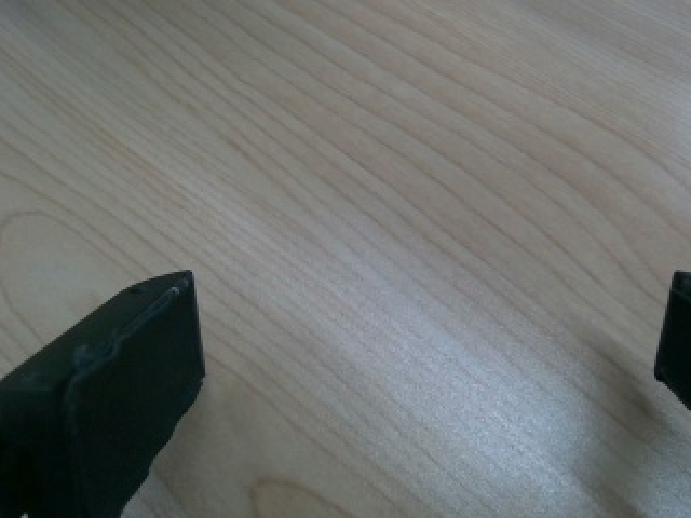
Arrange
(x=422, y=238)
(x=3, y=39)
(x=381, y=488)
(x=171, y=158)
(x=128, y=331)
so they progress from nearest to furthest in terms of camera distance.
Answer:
(x=128, y=331) → (x=381, y=488) → (x=422, y=238) → (x=171, y=158) → (x=3, y=39)

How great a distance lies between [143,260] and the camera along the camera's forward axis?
4.90 inches

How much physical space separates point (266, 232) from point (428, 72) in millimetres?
76

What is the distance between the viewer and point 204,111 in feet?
0.491

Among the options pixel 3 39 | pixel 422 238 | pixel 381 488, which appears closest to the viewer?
pixel 381 488

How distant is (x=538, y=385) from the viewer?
100 millimetres

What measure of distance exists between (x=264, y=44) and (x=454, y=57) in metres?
0.065

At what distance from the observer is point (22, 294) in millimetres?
122

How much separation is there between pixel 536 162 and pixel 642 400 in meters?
0.068

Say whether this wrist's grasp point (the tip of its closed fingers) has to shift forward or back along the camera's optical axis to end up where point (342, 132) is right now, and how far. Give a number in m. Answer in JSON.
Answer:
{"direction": "forward", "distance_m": 0.030}

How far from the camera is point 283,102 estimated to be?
14.9 centimetres

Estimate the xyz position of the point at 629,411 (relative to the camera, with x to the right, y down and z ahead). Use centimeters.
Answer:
(6.1, 3.3, 9.6)

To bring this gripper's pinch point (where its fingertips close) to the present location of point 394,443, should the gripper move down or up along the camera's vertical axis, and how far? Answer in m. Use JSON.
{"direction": "down", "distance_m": 0.032}

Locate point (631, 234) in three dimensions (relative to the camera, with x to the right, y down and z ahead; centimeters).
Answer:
(7.5, -0.6, 11.6)

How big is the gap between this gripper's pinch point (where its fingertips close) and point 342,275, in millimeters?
20

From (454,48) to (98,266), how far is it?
0.128m

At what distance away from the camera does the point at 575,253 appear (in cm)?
11.5

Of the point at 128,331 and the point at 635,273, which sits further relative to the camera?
the point at 635,273

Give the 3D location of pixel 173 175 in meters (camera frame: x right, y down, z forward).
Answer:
(-0.048, -0.024, 0.138)

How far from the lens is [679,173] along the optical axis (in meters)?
0.124

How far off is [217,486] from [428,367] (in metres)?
0.050

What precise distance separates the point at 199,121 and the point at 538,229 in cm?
10.5

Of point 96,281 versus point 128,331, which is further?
point 96,281

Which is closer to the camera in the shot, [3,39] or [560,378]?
[560,378]

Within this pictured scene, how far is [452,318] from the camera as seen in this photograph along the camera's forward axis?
109 millimetres

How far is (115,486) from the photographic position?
67 millimetres

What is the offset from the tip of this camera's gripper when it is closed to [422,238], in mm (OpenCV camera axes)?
(1, -12, 10)
